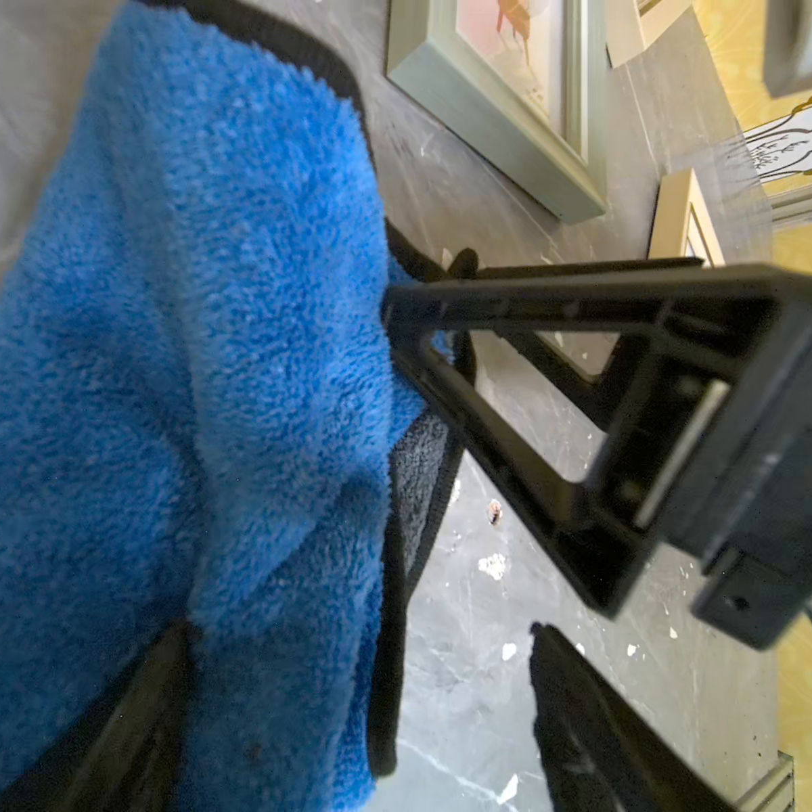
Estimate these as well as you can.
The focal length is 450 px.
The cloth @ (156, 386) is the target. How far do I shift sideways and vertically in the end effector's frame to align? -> 42 mm left, 46 mm up
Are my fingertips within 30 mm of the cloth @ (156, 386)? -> no
